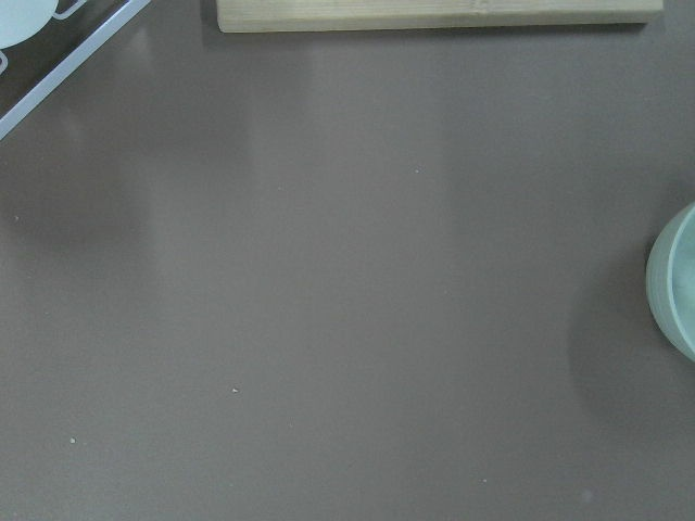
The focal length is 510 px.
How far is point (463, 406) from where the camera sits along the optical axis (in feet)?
1.172

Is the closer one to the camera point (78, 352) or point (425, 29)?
point (78, 352)

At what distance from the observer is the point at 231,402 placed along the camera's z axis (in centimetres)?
34.1

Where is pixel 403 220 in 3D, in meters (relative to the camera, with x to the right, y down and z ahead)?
(0.039, -0.030, 0.360)

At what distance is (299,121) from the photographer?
356mm

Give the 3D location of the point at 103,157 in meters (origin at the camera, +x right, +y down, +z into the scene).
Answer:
(-0.165, -0.071, 0.341)

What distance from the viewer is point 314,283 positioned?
1.151 ft

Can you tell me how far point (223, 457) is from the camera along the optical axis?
33.8 cm

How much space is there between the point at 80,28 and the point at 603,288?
0.408m

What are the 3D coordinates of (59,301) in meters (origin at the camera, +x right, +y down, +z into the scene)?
(-0.190, 0.025, 0.332)

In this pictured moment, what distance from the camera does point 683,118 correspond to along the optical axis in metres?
0.388

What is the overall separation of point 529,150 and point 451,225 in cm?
8.2

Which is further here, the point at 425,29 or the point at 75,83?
the point at 425,29

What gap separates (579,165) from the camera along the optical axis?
37.7 centimetres

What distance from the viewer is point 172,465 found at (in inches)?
13.15

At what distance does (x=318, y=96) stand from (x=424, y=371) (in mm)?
209

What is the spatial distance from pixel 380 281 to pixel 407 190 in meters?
0.068

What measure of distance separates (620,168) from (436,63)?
16.0 cm

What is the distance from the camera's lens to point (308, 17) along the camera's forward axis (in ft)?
1.133

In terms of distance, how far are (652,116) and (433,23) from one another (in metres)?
0.183
